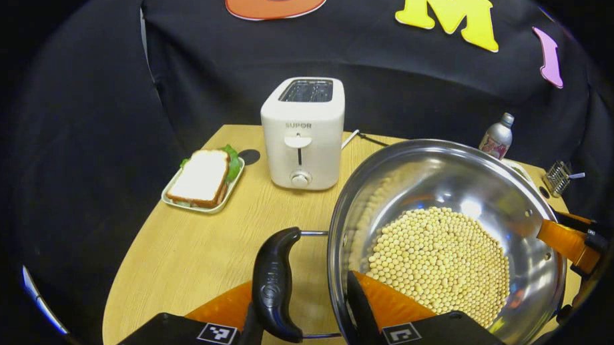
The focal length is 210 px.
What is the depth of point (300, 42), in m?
0.42
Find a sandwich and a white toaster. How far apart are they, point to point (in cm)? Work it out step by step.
Sandwich: pixel (212, 166), depth ≈ 34.8 cm
White toaster: pixel (304, 106), depth ≈ 27.9 cm
Gap across the image ≈ 19.0 cm
Depth gap = 34.8 - 27.9 = 6.9 cm
Straight-line distance = sqrt(gap across the image^2 + depth gap^2) = sqrt(19.0^2 + 6.9^2) = 20.2 cm
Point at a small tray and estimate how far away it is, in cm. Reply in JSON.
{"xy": [215, 209], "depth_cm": 30.7}
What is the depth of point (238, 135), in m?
0.50
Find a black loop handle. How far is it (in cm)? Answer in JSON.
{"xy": [271, 271], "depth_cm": 11.4}
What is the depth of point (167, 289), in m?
0.21
